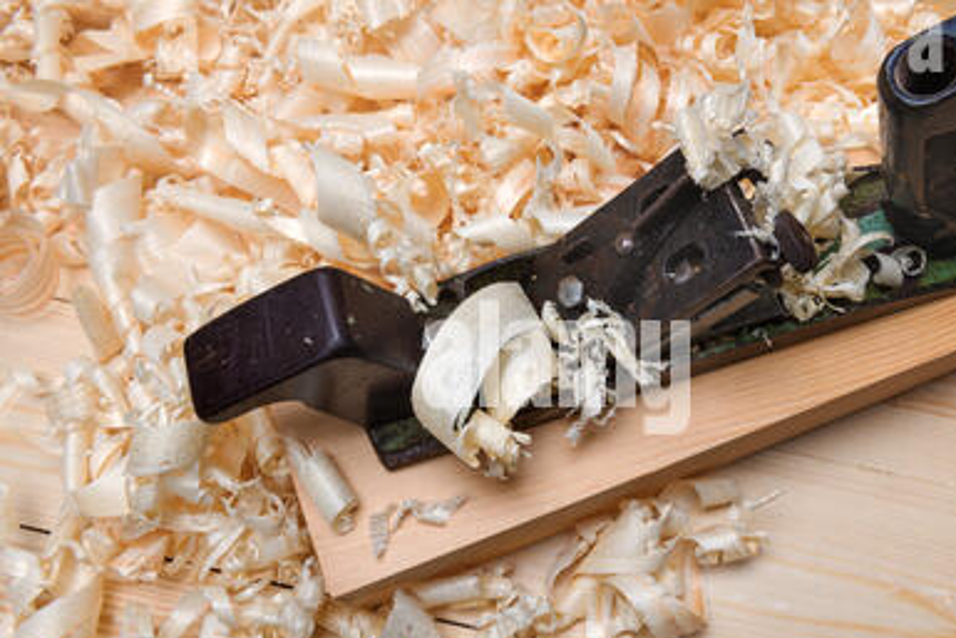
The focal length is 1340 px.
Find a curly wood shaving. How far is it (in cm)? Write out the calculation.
Position in the image: (470, 373)
Endpoints: (463, 460), (502, 284)
Apparent size = sqrt((502 - 463)**2 + (460 - 284)**2) = 180 px
True size ~ 5.2 cm
Depth = focal length * true size / apparent size = 1340 * 5.2 / 180 = 38.7 cm
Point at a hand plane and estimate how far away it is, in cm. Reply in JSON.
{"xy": [646, 259], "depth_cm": 39.6}
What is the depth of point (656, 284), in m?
0.392
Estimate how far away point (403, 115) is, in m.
0.463
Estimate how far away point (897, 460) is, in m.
0.456
